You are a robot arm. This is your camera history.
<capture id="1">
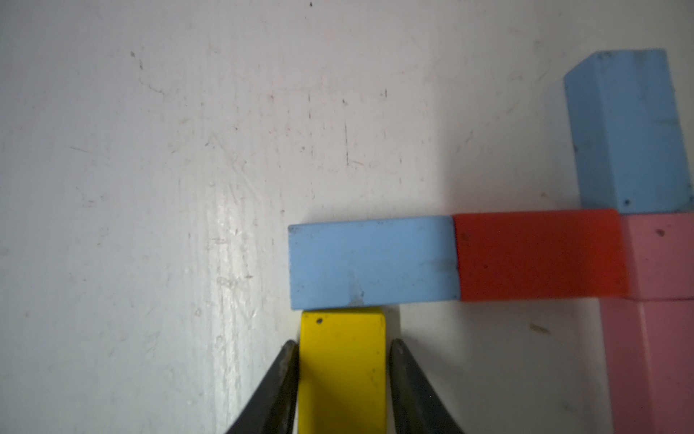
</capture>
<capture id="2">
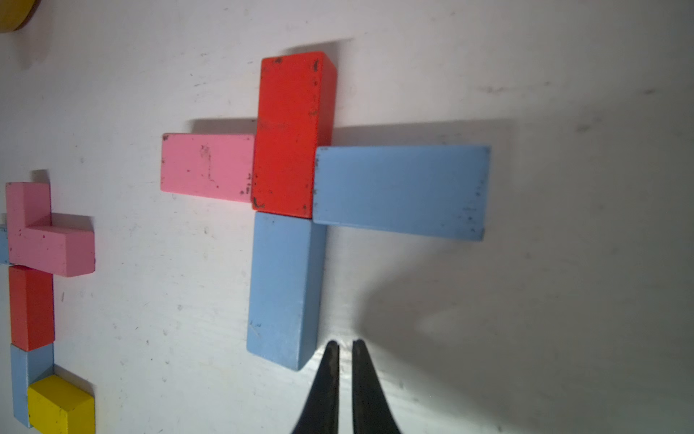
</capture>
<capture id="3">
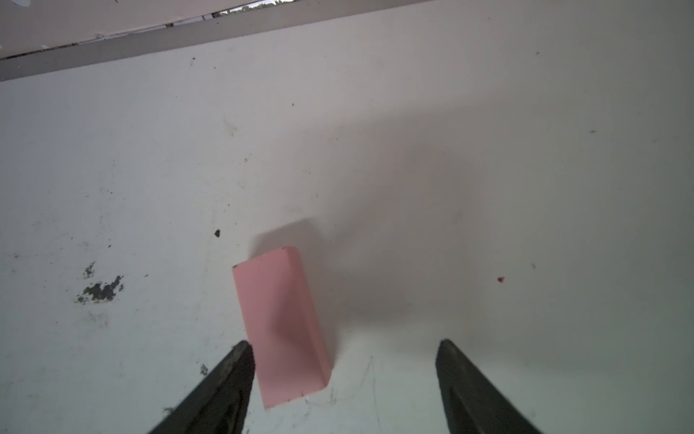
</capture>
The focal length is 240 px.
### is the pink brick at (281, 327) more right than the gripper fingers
No

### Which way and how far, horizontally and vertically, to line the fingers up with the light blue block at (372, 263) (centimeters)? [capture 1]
Move 0.9 cm to the right and 3.3 cm up.

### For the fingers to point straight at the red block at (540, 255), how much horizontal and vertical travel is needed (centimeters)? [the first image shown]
Jog 7.1 cm to the right and 3.6 cm up.

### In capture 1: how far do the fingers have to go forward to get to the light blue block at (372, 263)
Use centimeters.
I'd say 1.0 cm.

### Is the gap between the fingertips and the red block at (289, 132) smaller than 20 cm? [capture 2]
Yes

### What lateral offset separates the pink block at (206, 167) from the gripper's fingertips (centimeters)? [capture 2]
6.7 cm to the left.

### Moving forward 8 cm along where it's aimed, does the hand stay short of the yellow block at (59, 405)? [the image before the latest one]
No

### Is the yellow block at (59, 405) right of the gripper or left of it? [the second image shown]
Pretty sure it's left.

